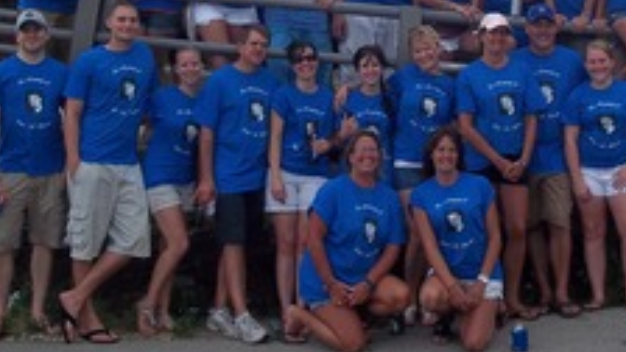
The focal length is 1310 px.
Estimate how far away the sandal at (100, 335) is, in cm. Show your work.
Edges: (80, 336), (118, 336)
Actual size ≈ 20.4 cm
Size in pixels = 118 - 80 = 38 px
Depth = focal length · actual size / size in pixels = 1310 · 20.4 / 38 = 703.3 cm
